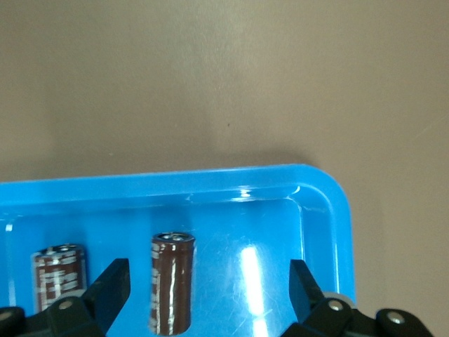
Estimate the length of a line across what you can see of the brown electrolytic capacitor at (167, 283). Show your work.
Physical span ≈ 2.5 cm
Edges: (152, 283), (191, 284)
Span in pixels = sqrt((191 - 152)^2 + (284 - 283)^2) = 39 px
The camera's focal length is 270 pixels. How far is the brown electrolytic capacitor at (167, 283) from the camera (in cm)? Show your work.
Depth = focal length * physical span / span in pixels = 270 * 2.5 / 39 = 17.3 cm
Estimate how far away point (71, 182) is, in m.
0.166
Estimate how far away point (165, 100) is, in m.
0.203
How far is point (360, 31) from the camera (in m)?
0.213
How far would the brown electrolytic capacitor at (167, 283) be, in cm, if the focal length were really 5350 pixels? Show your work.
Depth = focal length * physical span / span in pixels = 5350 * 2.5 / 39 = 342.9 cm
